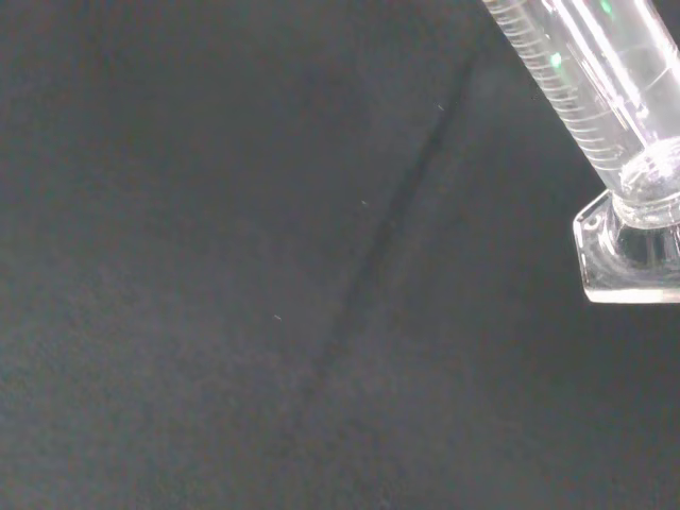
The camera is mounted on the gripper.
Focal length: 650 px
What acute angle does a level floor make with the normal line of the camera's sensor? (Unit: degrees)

75

